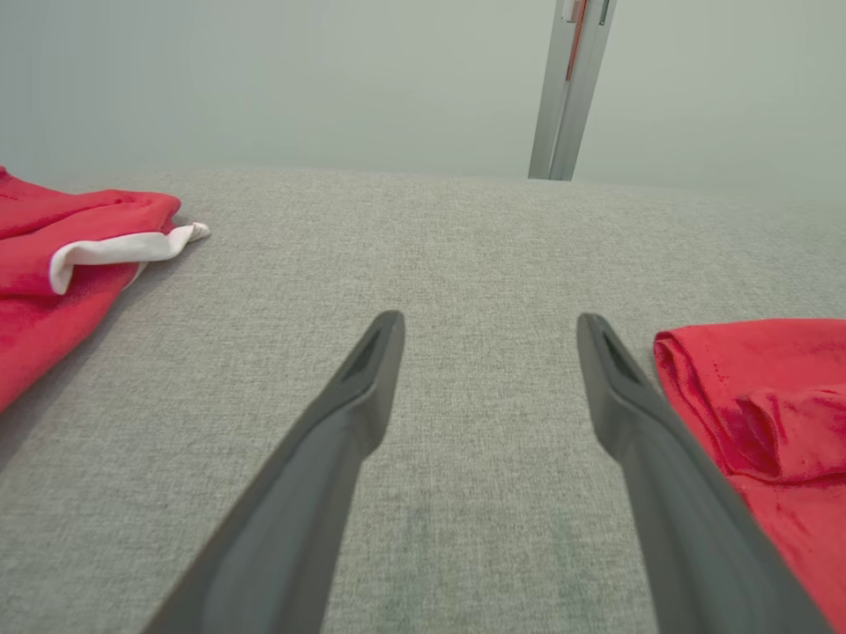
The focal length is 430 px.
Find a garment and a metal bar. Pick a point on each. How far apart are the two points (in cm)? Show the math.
Garment: at (837, 423), depth ≈ 16.3 cm
Metal bar: at (570, 88), depth ≈ 62.2 cm
Gap in the image plane ≈ 36.1 cm
Depth gap = 62.2 - 16.3 = 45.9 cm
Distance = √(gap in the image plane² + depth gap²) = √(36.1² + 45.9²) = 58.4 cm
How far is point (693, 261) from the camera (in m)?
0.284
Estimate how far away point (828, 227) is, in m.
0.365
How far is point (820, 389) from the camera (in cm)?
17.3
